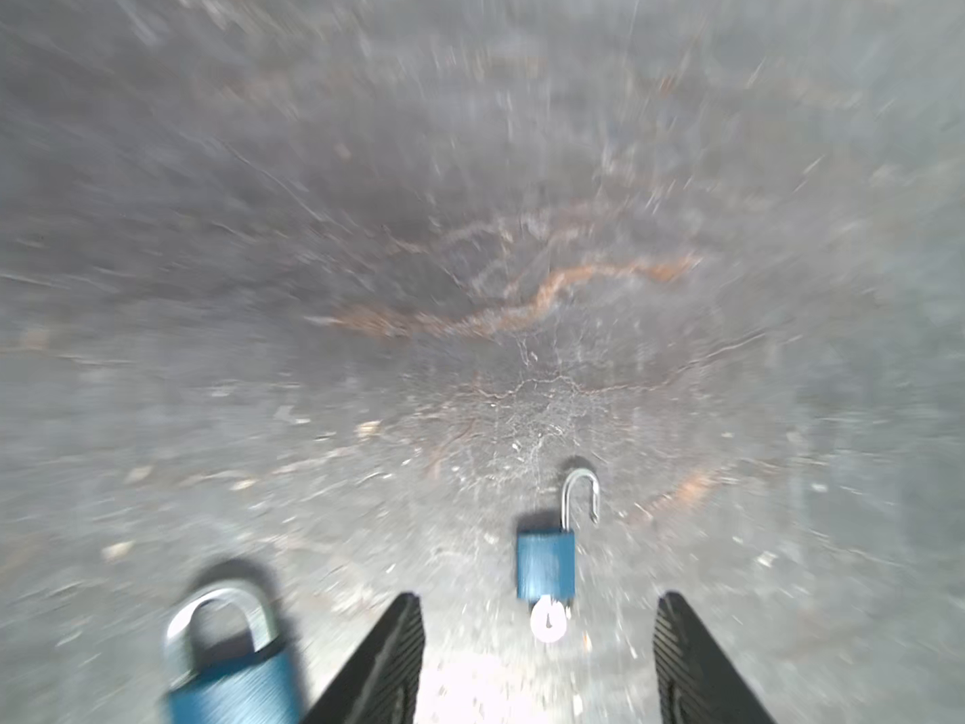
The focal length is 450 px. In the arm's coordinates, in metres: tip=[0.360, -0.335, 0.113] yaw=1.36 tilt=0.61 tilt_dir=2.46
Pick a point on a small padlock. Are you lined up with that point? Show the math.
Small padlock: at (235, 704)
Where the gripper would land if it went straight down: (458, 510)
Offset right in the image ≈ -0.077 m
Offset up in the image ≈ -0.051 m
Image right, in the arm's axes = (cos(yaw), sin(yaw)) = (cos(1.36), sin(1.36)) = (0.209, 0.978)
Image up, in the arm's axes = (-sin(yaw), cos(yaw)) = (-0.978, 0.209)
Move = offset right × image right + offset up × image up = -0.077 × (0.209, 0.978) + (-0.051) × (-0.978, 0.209) = (0.034, -0.086) m
Target = tip + move = (0.360, -0.335) + (0.034, -0.086) = (0.394, -0.421) m
Distance to move = √(0.034² + (-0.086)²) = 0.092 m
Lined up (within 0.02 m)? 0.092 ≥ 0.02, so no
